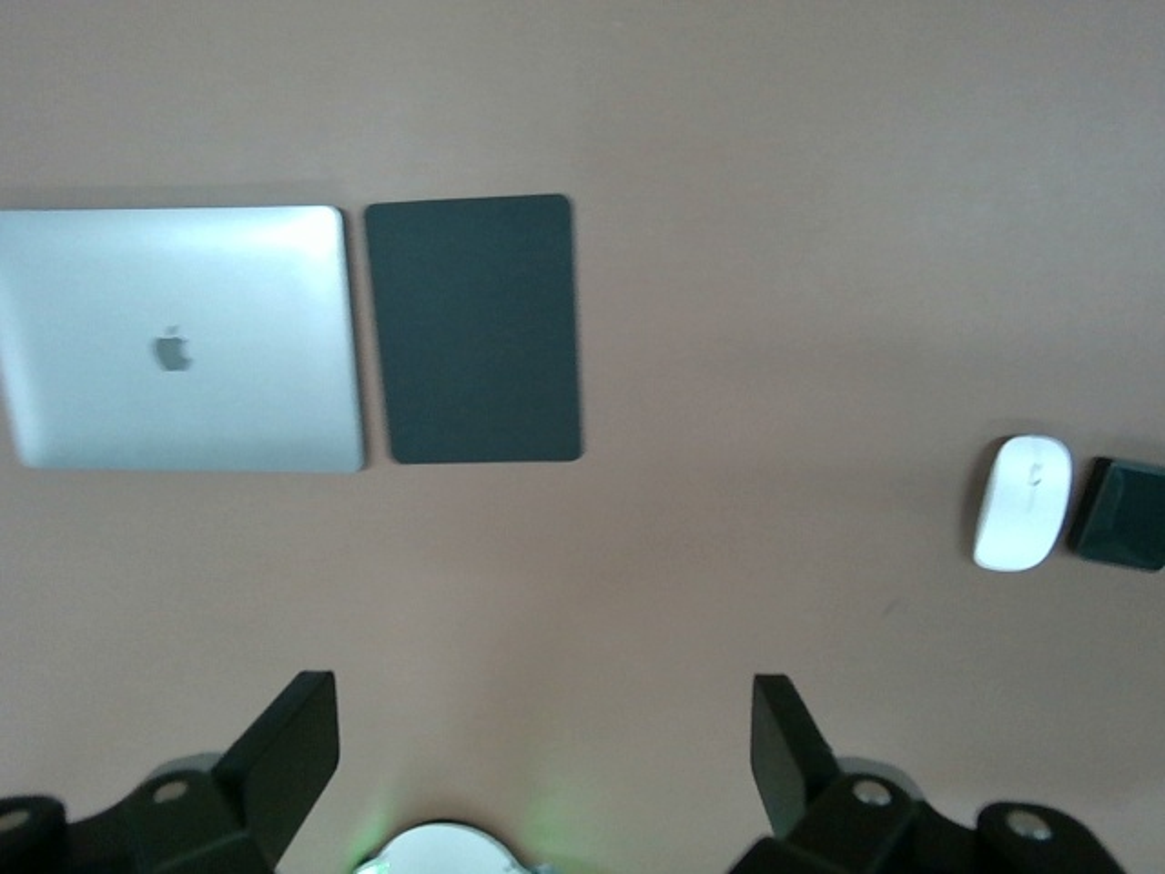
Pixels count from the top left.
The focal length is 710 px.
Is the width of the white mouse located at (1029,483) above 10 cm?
No

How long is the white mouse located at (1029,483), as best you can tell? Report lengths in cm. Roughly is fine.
11 cm

